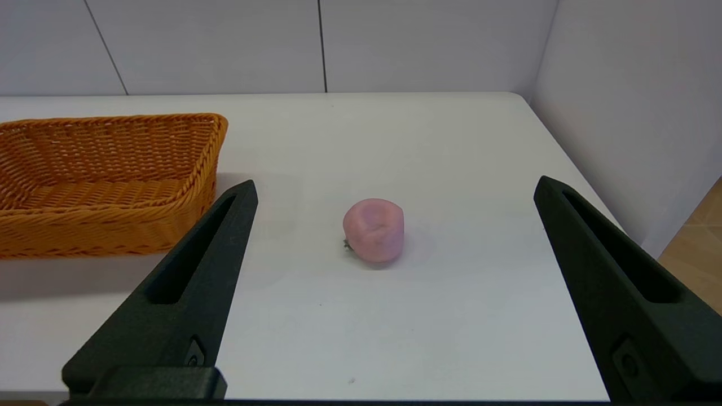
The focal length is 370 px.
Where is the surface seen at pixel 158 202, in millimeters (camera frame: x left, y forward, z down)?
(185, 329, -1)

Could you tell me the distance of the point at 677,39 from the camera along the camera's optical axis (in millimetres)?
364

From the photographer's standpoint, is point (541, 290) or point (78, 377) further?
point (541, 290)

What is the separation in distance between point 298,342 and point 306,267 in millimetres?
83

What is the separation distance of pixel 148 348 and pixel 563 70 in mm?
681

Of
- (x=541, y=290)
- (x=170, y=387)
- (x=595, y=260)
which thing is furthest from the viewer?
(x=541, y=290)

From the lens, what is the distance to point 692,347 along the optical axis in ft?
0.219

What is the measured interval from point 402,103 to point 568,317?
1.522 ft

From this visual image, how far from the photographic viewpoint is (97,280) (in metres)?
0.365

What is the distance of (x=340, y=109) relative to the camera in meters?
0.656

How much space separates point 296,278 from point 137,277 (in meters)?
0.162

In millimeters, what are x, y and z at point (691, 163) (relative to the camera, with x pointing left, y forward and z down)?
(-319, 351, -38)

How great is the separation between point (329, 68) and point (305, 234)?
0.401m

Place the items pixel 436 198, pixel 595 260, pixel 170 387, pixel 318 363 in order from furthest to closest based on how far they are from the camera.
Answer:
pixel 436 198
pixel 318 363
pixel 595 260
pixel 170 387

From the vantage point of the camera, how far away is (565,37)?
0.579 m

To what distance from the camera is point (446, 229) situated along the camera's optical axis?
40.4cm

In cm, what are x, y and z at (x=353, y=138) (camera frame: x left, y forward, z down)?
(1.4, 57.3, -10.2)

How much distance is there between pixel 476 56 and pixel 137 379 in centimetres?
70.7

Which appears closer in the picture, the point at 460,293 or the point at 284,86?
the point at 460,293

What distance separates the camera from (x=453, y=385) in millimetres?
273

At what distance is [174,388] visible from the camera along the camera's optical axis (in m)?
0.059

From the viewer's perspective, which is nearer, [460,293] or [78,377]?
[78,377]

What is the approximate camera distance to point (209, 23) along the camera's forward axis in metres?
0.644
